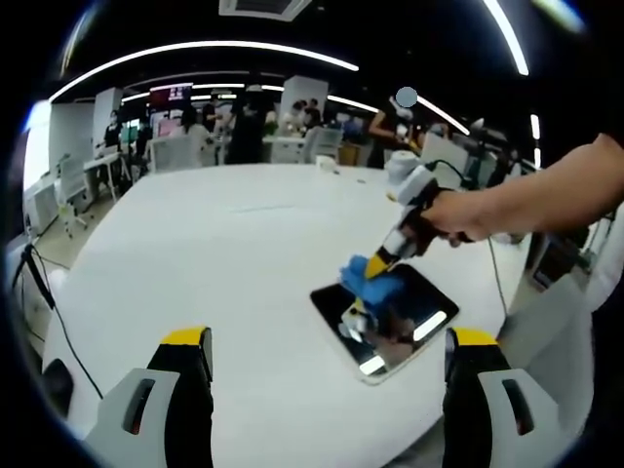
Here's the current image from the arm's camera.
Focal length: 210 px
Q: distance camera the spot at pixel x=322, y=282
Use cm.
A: Maybe 33 centimetres.
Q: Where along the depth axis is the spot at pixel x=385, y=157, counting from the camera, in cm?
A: The camera is 163 centimetres from the spot at pixel x=385, y=157.
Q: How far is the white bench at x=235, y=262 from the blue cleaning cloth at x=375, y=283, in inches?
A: About 9 inches.
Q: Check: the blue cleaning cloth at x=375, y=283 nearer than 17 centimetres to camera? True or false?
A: False
